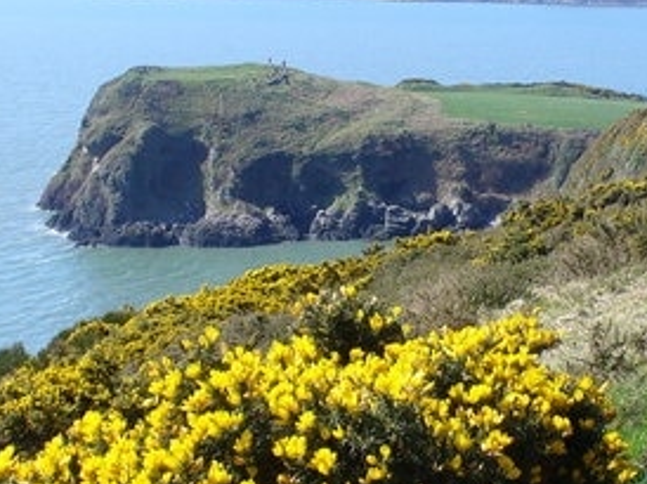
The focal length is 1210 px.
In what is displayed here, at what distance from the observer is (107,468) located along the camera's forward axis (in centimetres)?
540

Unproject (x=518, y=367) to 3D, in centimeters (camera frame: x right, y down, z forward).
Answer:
(98, 63, 599)

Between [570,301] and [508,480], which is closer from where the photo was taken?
[508,480]

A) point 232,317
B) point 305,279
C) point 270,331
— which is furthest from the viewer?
point 305,279

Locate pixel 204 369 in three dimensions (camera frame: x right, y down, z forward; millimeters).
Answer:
(-613, 666, 6374)

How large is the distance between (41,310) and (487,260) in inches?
1876

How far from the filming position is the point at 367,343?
733 centimetres

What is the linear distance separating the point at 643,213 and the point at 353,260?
9.91 meters

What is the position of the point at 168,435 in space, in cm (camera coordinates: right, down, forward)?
(-73, 93, 587)

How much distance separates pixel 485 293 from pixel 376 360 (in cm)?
1465

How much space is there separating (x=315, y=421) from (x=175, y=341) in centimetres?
1435

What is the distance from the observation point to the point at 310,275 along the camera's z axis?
26068 millimetres

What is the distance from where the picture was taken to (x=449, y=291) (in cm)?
2086

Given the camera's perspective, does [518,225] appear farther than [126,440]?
Yes

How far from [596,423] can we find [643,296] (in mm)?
11906

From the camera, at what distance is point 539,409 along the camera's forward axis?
5524mm

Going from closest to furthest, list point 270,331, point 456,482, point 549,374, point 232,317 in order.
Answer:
point 456,482 < point 549,374 < point 270,331 < point 232,317

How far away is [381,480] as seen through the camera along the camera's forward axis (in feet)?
16.4

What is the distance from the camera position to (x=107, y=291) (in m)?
74.9

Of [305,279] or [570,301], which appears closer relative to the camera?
[570,301]

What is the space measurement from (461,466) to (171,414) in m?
1.60

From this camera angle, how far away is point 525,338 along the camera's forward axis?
657cm

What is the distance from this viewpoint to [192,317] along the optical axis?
2319 cm
